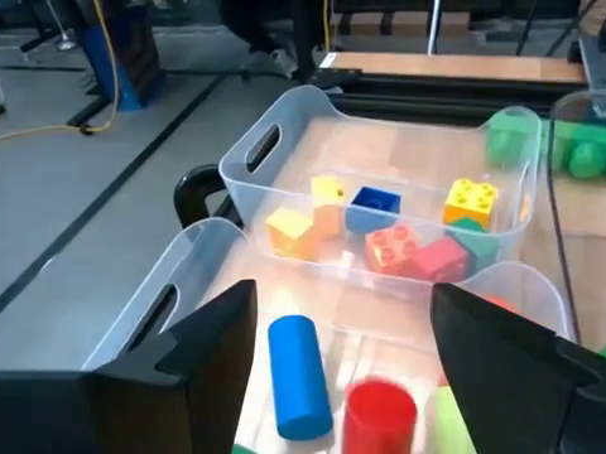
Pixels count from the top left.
**Question:** Of the left or right border of the picture, which does the yellow block seen at (472, 196) sit nearer to?
**Answer:** Right

**Question:** If someone pokes the right side of the yellow block seen at (472, 196) from the camera's perspective, does it slide closer or farther with respect to the blue block seen at (303, 416)?
**Answer:** Closer

